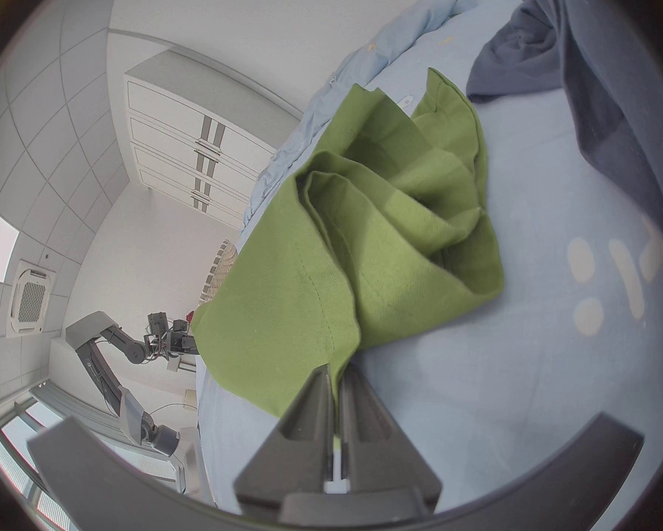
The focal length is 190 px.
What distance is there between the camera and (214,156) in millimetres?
1325

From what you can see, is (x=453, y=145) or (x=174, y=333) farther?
(x=174, y=333)

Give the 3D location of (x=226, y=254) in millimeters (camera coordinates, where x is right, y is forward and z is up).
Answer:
(-324, 548, 35)

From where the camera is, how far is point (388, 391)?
74mm

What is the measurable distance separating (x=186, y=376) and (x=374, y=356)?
3.95m

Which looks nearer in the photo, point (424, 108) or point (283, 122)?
point (424, 108)

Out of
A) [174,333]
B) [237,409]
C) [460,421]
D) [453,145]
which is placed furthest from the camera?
[174,333]

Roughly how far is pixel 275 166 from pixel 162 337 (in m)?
0.76

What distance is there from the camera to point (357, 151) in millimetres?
99

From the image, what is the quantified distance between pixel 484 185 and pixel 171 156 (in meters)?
2.25

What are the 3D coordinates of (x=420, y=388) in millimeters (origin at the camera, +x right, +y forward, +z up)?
(35, 63, -48)

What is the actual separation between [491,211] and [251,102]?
1.81m

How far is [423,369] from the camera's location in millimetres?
66

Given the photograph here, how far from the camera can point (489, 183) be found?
7.2 cm

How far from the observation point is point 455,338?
0.06 metres

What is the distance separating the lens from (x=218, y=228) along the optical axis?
2.55 metres

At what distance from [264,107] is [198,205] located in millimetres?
1466

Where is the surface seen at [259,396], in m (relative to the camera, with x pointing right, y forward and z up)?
(-0.060, 0.136, -0.109)

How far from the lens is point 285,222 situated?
0.10m

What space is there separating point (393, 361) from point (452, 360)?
0.03 m

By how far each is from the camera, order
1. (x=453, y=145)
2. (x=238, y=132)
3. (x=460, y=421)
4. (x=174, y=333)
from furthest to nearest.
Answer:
(x=238, y=132) → (x=174, y=333) → (x=453, y=145) → (x=460, y=421)

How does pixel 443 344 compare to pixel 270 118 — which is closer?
pixel 443 344

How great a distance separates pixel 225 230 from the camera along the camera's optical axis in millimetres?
2599
